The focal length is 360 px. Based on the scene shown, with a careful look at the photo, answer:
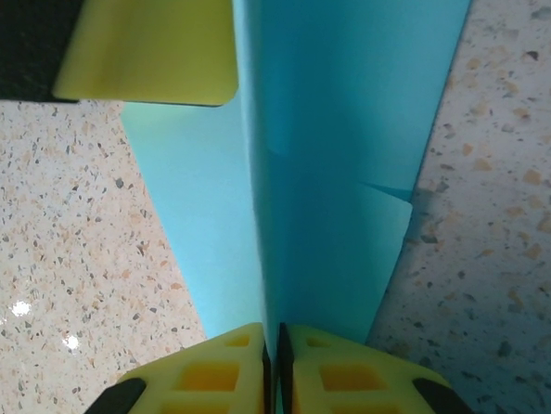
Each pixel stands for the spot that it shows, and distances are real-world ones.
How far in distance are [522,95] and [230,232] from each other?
2.97 inches

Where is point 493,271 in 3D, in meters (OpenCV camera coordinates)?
(0.045, 0.013, 0.076)

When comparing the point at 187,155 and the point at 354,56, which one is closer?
the point at 354,56

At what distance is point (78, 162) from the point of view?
0.435ft

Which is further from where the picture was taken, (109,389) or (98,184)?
(98,184)

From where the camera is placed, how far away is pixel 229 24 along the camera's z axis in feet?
0.21

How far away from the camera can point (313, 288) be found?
92mm

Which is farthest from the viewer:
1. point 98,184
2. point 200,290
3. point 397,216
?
point 98,184

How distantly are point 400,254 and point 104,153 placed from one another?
0.338ft

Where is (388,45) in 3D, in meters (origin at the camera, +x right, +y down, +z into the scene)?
(0.026, -0.037, 0.084)

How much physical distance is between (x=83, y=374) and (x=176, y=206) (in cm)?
7.4

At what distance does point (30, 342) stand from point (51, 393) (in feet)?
0.07

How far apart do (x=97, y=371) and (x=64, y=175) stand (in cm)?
7.2

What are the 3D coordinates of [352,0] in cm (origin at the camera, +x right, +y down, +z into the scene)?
(1.9, -5.0, 8.7)

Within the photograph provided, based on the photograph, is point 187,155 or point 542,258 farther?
point 187,155

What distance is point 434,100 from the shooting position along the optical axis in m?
0.08

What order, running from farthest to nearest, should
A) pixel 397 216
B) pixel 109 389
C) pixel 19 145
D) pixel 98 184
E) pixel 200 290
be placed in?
pixel 19 145
pixel 98 184
pixel 200 290
pixel 397 216
pixel 109 389

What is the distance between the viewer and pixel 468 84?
0.08 m

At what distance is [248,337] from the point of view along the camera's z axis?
0.263ft

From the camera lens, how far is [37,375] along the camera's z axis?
0.14 metres

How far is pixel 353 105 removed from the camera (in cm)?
8.8

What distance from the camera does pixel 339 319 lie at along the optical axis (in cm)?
8.9

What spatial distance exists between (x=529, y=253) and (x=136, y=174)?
11.0 cm
